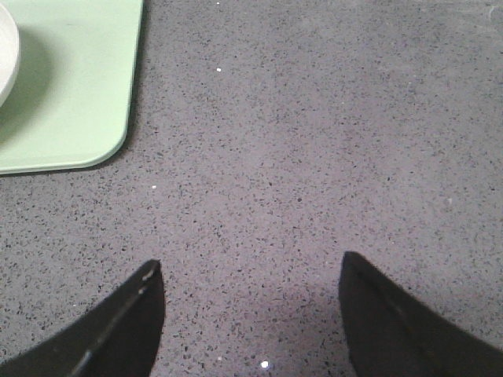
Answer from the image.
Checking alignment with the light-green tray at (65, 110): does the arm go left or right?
left
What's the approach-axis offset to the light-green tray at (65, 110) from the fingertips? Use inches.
10.3
